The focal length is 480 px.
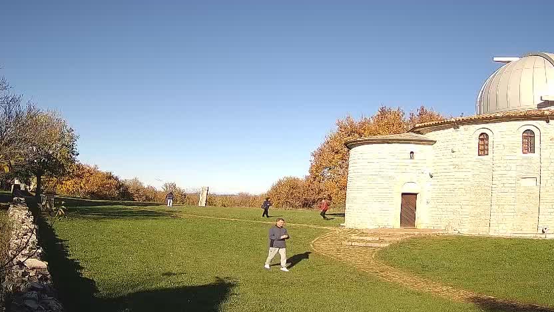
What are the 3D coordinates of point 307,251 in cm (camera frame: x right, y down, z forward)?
(114, 348, 1780)

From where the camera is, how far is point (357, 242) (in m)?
20.7

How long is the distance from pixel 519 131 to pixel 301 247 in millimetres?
12067

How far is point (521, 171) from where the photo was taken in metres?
21.9

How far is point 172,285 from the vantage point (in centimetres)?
1094

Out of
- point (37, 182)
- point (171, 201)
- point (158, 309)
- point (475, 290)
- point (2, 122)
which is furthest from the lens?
point (171, 201)

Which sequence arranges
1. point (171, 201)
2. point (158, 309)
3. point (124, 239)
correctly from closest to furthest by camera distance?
point (158, 309) → point (124, 239) → point (171, 201)

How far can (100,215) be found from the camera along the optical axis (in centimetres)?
2660

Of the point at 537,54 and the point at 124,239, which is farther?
the point at 537,54

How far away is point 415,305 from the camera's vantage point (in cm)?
1033

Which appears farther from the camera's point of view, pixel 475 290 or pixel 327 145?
pixel 327 145

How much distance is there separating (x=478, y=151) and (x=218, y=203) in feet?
129

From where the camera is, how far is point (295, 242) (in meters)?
19.9

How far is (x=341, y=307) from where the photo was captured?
9.73 m

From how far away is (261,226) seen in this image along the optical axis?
25.0 metres

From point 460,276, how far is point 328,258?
15.0 ft

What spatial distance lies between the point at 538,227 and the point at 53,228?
20507 mm

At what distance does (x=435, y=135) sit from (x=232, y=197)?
40089 mm

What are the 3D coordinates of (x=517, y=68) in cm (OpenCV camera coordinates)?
(1275, -463, 2454)

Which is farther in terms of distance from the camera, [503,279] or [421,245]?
[421,245]

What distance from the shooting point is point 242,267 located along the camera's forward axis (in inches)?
544

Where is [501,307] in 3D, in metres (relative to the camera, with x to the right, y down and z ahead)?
(4.90, 3.31, 10.34)

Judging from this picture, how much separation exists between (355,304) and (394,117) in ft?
128
